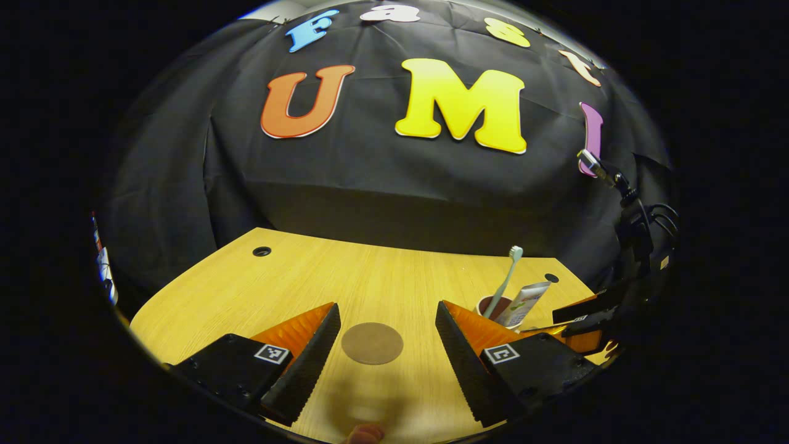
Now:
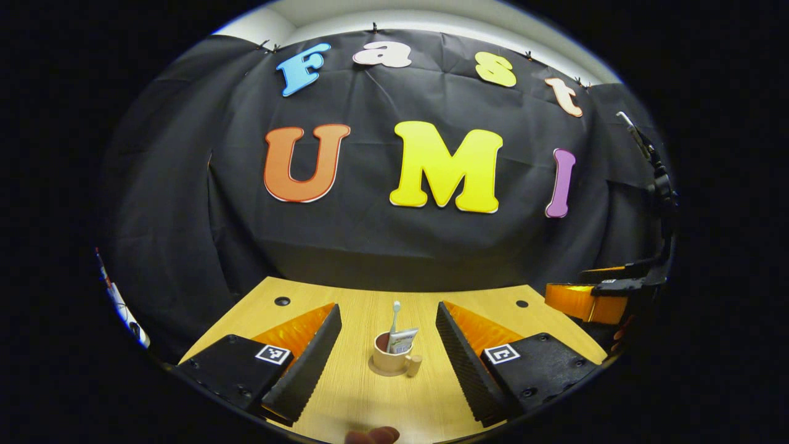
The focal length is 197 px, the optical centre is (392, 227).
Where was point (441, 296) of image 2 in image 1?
[455, 259]
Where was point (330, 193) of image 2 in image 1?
[327, 125]
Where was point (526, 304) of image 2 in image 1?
[556, 279]
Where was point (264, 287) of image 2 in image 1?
[248, 238]
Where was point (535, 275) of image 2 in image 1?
[564, 246]
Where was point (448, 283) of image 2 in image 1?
[465, 243]
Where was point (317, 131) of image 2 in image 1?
[319, 72]
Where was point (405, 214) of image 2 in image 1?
[413, 146]
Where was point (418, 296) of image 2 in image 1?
[426, 255]
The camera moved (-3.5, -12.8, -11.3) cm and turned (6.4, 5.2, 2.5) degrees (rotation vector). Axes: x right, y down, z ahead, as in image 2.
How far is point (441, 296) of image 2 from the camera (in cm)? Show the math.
Same point in image 1: (455, 259)
Lens distortion: too large to triangulate
Depth by eye ≈ 61.3 cm
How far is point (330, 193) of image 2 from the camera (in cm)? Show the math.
Same point in image 1: (327, 125)
Lens distortion: too large to triangulate
Depth by eye ≈ 56.1 cm
